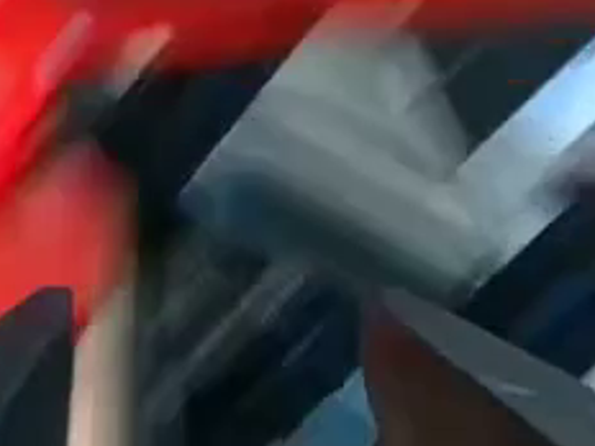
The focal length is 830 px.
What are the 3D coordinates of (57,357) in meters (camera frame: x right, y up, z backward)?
(-0.026, -0.014, -0.086)

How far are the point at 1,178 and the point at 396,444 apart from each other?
191mm

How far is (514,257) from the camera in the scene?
0.493 m

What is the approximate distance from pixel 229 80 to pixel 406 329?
255 mm

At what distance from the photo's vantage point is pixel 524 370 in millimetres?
86

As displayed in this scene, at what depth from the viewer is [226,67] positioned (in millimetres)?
336

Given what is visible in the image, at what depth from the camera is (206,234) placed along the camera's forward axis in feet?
1.151

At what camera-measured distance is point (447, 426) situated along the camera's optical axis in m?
0.087

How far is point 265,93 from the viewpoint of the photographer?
0.369 meters

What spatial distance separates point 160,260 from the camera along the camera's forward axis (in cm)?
31.8

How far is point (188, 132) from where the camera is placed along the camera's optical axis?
1.123 feet

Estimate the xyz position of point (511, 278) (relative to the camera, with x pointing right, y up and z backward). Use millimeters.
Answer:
(115, -30, -488)

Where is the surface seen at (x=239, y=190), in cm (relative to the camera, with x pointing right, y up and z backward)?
(-2.6, 1.4, -36.4)

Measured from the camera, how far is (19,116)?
9.57 inches
